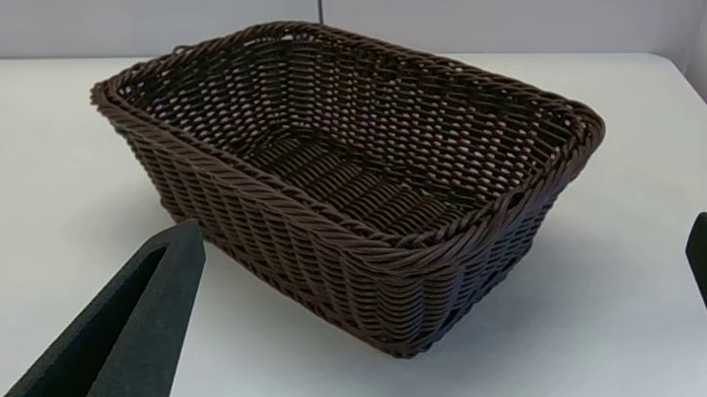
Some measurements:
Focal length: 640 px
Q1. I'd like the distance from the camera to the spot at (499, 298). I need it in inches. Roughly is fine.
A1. 15in.

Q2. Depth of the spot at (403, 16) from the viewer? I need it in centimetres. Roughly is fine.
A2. 70cm, roughly.

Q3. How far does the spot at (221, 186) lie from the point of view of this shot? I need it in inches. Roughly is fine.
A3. The depth is 14in.

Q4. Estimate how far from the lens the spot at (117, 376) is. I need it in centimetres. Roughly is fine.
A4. It's roughly 8cm from the lens.

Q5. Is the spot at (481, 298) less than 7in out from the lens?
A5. No

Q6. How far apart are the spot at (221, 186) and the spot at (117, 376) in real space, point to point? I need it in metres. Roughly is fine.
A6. Around 0.28m.

